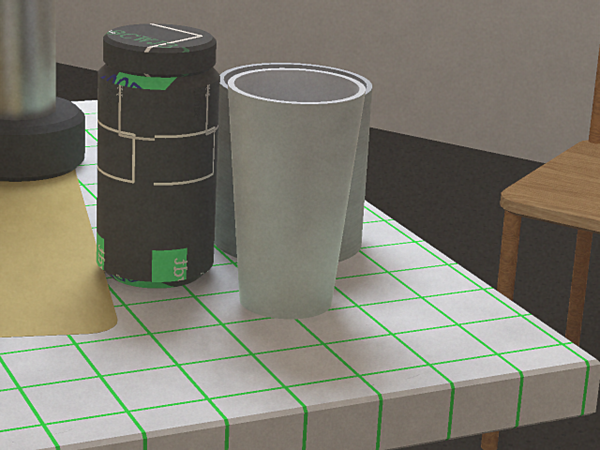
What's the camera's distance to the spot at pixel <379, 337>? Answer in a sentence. The spot at pixel <379, 337> appears at a camera distance of 775 millimetres.
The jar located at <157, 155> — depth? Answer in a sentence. Looking through the camera, the jar located at <157, 155> is about 788 millimetres away.
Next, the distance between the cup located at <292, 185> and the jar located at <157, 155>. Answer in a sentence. A string stretched from the cup located at <292, 185> to the jar located at <157, 155> would measure 75 millimetres.
